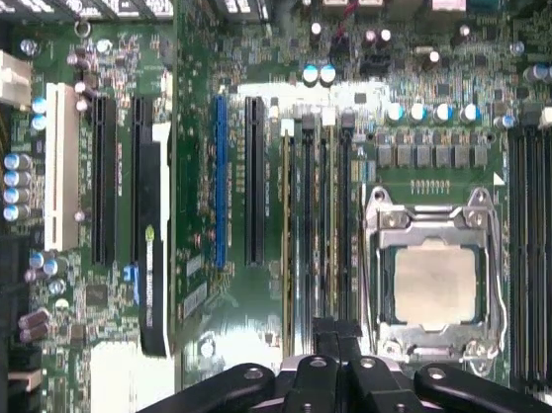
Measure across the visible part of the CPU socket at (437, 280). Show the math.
Real size ≈ 7.7 cm
Edge pixels: (360, 279), (500, 281)
Size in the image = √((500 - 360)² + (281 - 279)²) = 140 px
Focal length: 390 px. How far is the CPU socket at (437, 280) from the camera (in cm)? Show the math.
Depth = focal length · real size / size in the image = 390 · 7.7 / 140 = 21.4 cm
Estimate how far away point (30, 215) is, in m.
0.211
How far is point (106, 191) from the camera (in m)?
0.208
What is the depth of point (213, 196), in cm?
19.6
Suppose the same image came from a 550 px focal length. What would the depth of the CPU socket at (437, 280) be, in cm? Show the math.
Depth = focal length · real size / size in the image = 550 · 7.7 / 140 = 30.2 cm
